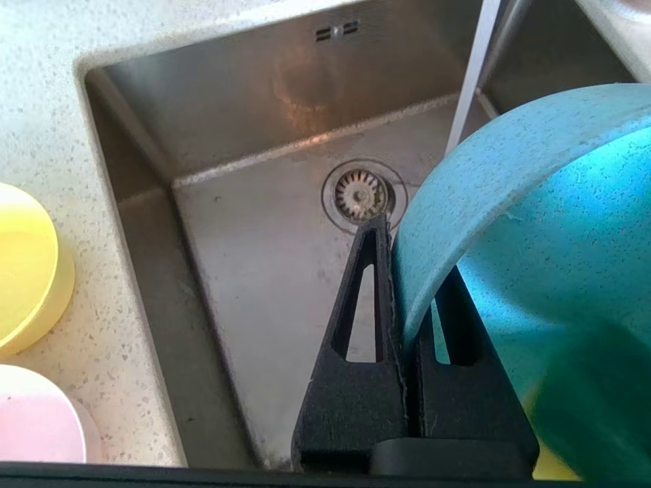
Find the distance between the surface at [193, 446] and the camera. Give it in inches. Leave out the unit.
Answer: 12.3
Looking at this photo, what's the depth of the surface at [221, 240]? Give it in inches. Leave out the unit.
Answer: 22.9
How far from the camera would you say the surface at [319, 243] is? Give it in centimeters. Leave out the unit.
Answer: 59.3
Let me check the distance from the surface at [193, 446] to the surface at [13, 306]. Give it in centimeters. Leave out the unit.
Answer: 15.8
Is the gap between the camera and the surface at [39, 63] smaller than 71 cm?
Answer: Yes.
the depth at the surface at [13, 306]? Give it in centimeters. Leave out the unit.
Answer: 31.0
